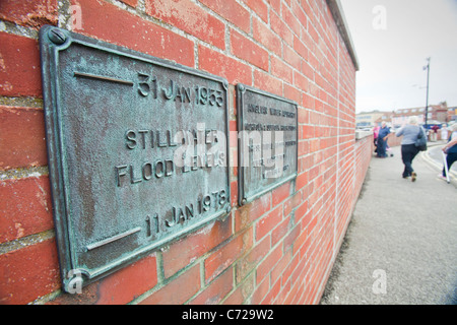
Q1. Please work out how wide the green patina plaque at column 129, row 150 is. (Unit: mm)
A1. 329 millimetres

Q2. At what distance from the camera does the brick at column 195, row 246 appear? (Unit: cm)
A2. About 51.5 centimetres from the camera.

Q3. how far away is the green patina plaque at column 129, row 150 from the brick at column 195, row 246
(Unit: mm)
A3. approx 210 millimetres

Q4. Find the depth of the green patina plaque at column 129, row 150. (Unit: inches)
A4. Estimated at 17.3 inches.

